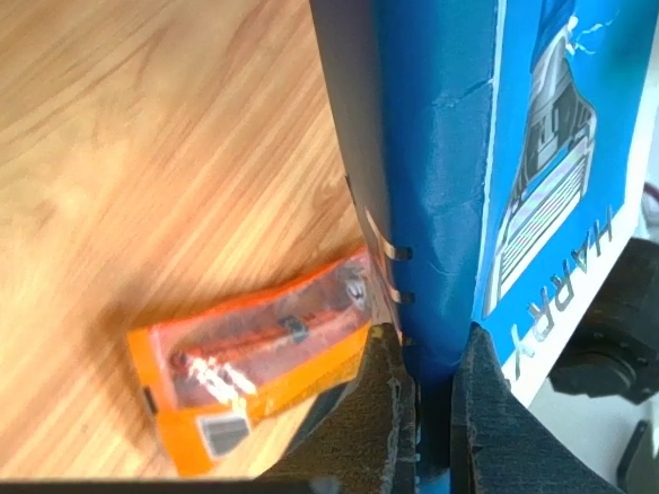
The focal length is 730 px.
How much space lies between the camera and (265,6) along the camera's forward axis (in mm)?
331

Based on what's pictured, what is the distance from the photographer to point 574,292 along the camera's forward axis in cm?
17.6

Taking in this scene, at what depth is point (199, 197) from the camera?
1.034ft

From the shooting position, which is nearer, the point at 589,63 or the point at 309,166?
the point at 589,63

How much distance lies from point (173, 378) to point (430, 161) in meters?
0.21

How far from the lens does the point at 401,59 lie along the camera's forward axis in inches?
3.17

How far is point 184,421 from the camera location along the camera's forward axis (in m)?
0.29

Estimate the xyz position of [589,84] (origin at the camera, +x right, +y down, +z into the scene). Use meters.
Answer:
(0.050, -0.032, 0.136)

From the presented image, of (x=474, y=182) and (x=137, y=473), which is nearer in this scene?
(x=474, y=182)

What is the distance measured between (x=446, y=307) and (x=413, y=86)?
3.6 centimetres

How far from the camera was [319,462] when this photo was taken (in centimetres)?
8.1

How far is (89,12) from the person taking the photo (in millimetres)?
270

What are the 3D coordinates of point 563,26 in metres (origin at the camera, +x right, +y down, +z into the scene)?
(0.038, -0.036, 0.114)

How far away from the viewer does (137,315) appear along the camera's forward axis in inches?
11.76

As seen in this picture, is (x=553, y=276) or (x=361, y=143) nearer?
(x=361, y=143)

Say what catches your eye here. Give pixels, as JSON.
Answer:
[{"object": "box", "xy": [556, 93]}]

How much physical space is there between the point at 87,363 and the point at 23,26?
11.9 centimetres

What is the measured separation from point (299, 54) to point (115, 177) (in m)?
0.11
